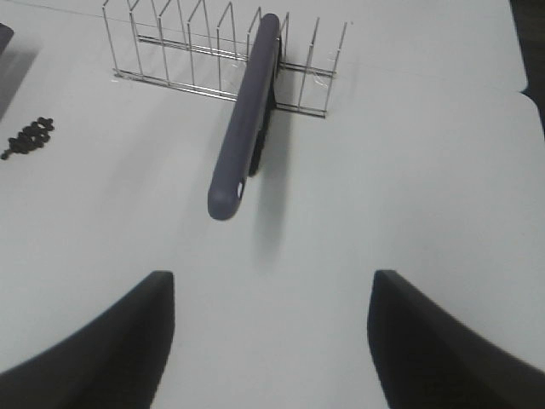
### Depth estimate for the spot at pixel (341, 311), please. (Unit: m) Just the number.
0.439

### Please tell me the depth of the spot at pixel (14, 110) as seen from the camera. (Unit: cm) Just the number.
54.5

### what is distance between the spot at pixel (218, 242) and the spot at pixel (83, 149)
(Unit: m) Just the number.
0.207

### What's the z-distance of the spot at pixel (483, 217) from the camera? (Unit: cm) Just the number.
50.9

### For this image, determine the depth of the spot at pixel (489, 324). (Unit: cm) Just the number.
44.2

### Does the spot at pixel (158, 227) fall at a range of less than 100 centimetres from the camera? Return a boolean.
True

